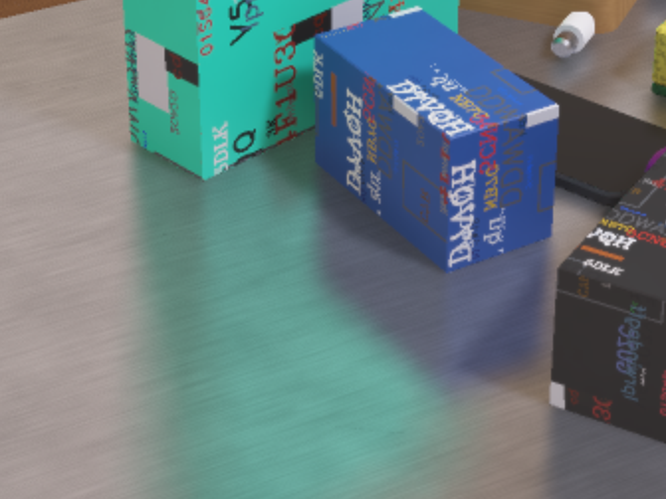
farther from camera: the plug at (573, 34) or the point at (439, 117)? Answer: My answer is the plug at (573, 34).
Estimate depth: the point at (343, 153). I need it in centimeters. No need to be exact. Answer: It's 113 centimeters away.
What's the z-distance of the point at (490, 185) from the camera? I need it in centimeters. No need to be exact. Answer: Maybe 106 centimeters.
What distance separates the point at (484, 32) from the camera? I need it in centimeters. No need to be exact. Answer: Roughly 128 centimeters from the viewpoint.
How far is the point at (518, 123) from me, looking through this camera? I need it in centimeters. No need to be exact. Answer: 105 centimeters.
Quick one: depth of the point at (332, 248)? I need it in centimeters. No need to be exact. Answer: Around 109 centimeters.
